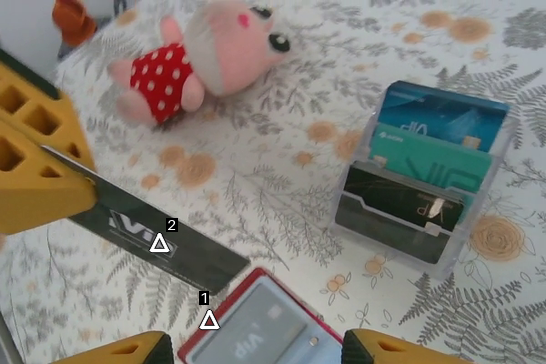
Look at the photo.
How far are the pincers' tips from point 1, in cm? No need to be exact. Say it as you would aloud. Twenty-three centimetres.
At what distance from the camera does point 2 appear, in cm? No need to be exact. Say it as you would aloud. Fifteen centimetres.
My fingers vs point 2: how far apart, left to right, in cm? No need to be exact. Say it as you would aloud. Four centimetres to the left.
